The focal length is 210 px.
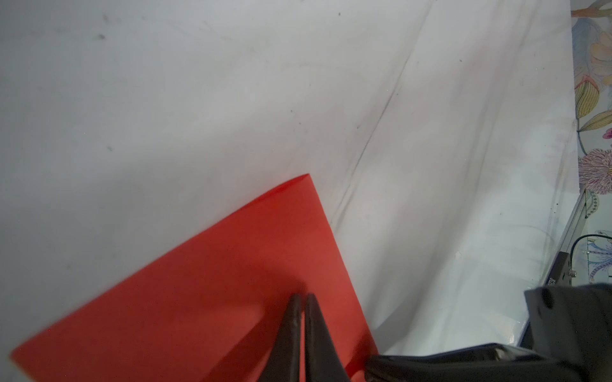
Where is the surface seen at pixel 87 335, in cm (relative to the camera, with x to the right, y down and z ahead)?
(-6.3, 4.1, 6.3)

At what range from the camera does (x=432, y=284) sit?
0.157 meters

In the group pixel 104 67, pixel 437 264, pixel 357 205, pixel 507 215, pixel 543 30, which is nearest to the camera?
pixel 104 67

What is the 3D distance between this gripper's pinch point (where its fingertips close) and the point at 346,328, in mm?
37

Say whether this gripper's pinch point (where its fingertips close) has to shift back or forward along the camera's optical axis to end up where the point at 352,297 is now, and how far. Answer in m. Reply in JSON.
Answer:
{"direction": "forward", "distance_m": 0.021}

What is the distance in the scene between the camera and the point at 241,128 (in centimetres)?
8.3

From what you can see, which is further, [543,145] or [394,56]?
[543,145]

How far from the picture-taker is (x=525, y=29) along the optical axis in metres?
0.243

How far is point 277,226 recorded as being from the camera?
0.092m

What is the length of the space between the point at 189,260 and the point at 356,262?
8.2cm

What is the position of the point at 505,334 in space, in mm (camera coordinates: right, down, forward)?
(222, 153, 236)

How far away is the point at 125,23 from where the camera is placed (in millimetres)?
65

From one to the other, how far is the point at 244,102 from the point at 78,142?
50 mm

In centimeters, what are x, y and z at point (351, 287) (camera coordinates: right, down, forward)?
(2.6, 5.1, 11.5)

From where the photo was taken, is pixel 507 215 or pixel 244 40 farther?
pixel 507 215

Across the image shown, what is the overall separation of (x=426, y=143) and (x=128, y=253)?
16.7cm

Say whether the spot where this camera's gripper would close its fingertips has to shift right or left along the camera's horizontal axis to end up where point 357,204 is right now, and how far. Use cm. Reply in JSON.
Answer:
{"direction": "right", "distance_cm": 3.1}

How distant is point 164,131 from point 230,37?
0.041 m

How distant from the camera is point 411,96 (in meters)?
0.137

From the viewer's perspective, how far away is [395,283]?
5.33 inches

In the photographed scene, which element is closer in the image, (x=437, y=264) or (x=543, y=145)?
(x=437, y=264)

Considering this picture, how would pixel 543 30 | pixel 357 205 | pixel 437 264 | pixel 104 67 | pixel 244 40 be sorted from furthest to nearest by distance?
pixel 543 30
pixel 437 264
pixel 357 205
pixel 244 40
pixel 104 67

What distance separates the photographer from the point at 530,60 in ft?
0.832

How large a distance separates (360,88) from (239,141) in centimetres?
7.2

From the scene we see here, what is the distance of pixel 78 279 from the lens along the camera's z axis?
0.061 meters

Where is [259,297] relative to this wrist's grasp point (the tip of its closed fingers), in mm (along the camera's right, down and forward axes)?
(-17, -7, -5)

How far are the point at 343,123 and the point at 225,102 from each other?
5.8 centimetres
